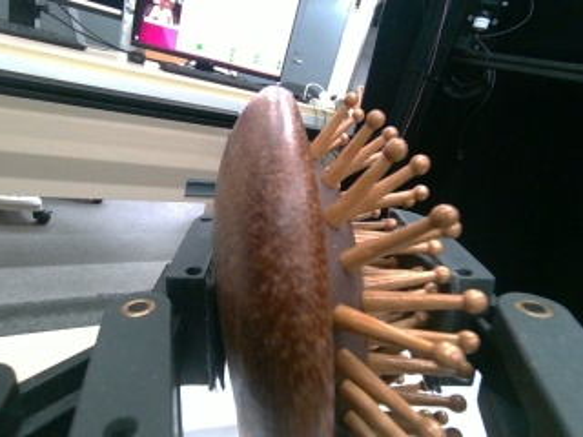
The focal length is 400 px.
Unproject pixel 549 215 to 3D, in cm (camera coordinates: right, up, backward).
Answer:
(71.9, 0.8, -114.0)

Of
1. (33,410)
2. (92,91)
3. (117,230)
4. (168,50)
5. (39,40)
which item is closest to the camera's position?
(33,410)

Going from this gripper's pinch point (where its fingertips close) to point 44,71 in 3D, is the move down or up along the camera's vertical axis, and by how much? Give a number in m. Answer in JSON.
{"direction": "up", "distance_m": 0.378}

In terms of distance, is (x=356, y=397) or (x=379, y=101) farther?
(x=379, y=101)

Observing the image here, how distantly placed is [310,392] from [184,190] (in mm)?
1389

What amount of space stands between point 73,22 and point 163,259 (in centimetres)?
105.4

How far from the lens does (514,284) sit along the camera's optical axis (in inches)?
47.99

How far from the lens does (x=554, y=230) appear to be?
1.130 m

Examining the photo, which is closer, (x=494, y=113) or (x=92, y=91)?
(x=92, y=91)

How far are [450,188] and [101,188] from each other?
116.9 cm

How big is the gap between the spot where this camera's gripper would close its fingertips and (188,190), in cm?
134.3

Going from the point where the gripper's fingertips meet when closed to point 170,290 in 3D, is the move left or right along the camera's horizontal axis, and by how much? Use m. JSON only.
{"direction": "left", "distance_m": 0.029}

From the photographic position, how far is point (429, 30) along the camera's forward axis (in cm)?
120.0

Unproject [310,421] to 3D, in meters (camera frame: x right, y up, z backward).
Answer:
(0.003, -0.033, -0.063)

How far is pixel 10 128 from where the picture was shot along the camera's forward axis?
3.360ft

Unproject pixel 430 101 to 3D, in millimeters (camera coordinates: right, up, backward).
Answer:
(450, 382, -1308)

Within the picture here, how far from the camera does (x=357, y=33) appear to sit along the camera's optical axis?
4791mm

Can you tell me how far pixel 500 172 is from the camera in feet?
4.104

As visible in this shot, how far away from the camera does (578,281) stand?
1.083m

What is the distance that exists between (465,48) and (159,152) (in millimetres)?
1013

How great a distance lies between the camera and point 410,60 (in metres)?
1.251

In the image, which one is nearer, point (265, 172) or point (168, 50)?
point (265, 172)

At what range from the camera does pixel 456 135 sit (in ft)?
4.405

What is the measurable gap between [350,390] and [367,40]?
4.931 metres

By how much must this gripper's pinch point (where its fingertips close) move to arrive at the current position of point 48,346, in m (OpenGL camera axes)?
(-0.202, -0.097, -0.197)

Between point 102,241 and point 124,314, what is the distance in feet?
5.570

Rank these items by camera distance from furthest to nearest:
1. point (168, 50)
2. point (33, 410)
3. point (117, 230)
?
point (117, 230)
point (168, 50)
point (33, 410)
